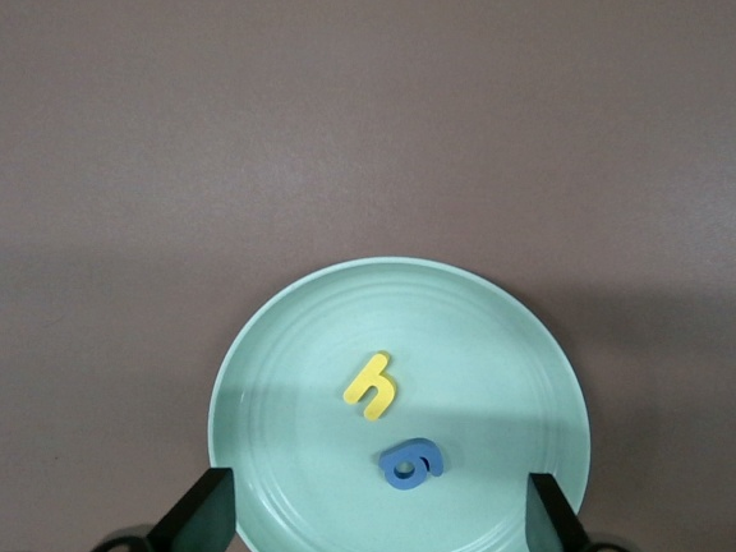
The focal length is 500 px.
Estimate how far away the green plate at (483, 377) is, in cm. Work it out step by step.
True size ~ 19.8 cm
Edges: (210, 434), (588, 434)
Size in pixels = 588 - 210 = 378 px
Distance = focal length * true size / size in pixels = 500 * 19.8 / 378 = 26.2 cm
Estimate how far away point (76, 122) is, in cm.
27.7
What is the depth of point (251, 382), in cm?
27.4
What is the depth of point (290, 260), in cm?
27.7
